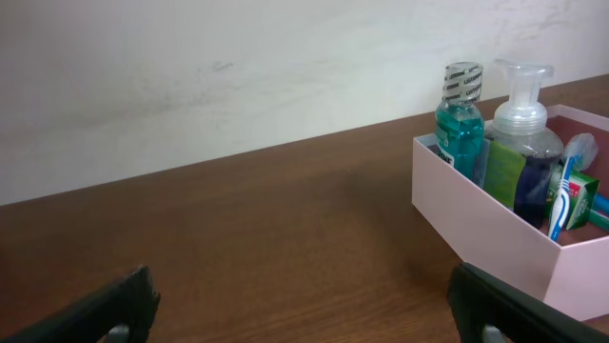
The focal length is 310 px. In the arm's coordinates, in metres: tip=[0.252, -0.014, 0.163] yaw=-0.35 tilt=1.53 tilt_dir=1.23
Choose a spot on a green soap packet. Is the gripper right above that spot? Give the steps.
Green soap packet: at (506, 161)
Going straight down, the gripper lands: below the image
Gap right in the image: about 0.188 m
Gap up in the image: about 0.204 m
Image right, in the arm's axes = (cos(yaw), sin(yaw)) = (cos(-0.35), sin(-0.35)) = (0.939, -0.343)
Image up, in the arm's axes = (-sin(yaw), cos(yaw)) = (0.343, 0.939)
Move = gap right * image right + gap up * image up = 0.188 * (0.939, -0.343) + 0.204 * (0.343, 0.939) = (0.247, 0.127) m
Goal = tip + move = (0.252, -0.014) + (0.247, 0.127) = (0.499, 0.113) m
Length of the move = sqrt(0.247^2 + 0.127^2) = 0.278 m
Lined up (within 0.02 m)? 0.278 >= 0.02, so no
